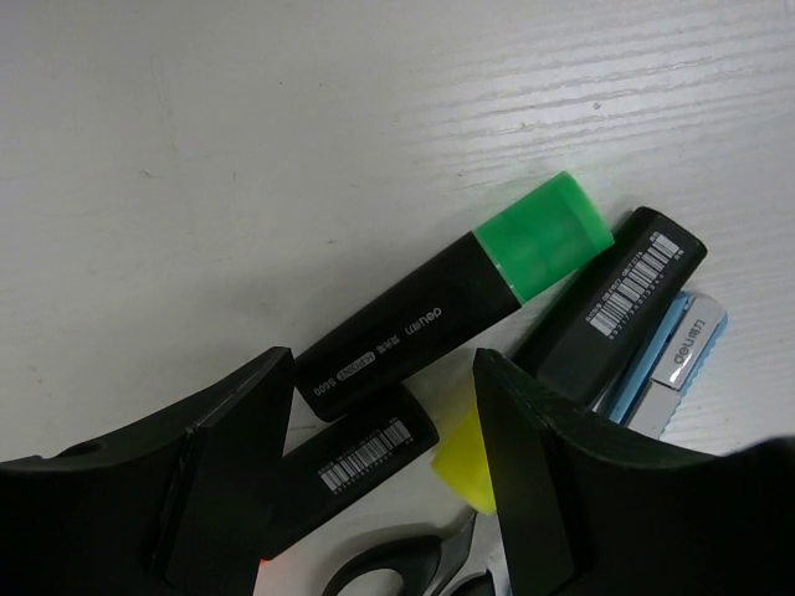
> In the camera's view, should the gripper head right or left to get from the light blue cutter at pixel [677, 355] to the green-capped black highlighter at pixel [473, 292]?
left
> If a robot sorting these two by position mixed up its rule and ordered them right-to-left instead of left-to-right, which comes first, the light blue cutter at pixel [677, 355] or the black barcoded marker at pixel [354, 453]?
the light blue cutter
